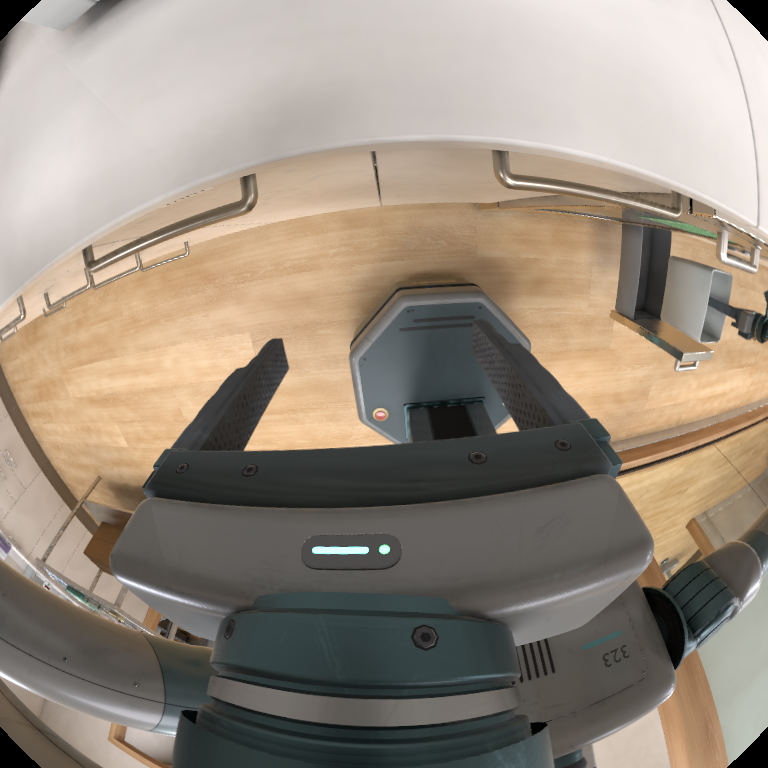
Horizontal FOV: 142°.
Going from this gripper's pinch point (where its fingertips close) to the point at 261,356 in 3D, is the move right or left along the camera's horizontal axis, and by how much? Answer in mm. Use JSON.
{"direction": "left", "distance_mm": 69}

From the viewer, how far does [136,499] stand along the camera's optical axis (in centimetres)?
168.7

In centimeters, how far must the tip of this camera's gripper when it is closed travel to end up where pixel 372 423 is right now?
78.5

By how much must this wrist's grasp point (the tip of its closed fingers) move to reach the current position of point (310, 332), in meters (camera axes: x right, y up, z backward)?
(-0.264, 0.161, -0.894)

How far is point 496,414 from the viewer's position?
3.156 feet

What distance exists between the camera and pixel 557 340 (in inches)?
43.57

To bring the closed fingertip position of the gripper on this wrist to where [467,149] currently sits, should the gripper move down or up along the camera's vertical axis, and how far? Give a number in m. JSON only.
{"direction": "up", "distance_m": 0.145}

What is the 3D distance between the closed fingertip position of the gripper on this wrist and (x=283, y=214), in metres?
0.540

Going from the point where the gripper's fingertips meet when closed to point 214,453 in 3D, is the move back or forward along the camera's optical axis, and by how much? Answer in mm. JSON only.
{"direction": "back", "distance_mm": 125}

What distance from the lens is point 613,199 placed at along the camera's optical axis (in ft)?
0.455

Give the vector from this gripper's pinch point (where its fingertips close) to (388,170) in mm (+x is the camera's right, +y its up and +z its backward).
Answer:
(9, 183, -48)

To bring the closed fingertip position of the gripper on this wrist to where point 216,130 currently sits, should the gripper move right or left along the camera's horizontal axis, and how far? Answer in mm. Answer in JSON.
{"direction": "left", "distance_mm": 73}

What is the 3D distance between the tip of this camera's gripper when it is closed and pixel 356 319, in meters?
0.899

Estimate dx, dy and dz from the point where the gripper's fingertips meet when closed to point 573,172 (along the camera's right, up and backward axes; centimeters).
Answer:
(18.7, 17.7, -0.4)

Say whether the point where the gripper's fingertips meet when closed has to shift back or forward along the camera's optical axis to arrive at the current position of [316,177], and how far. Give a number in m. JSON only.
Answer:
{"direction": "forward", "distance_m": 0.040}

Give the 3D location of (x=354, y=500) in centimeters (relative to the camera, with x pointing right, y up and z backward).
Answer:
(-0.6, -2.5, -6.4)

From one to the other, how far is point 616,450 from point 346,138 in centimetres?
182.3

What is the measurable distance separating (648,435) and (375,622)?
2.075 metres

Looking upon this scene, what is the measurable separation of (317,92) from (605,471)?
0.563 feet

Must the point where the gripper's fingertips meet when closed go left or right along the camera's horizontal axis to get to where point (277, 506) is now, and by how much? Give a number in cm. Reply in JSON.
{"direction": "left", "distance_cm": 2.1}
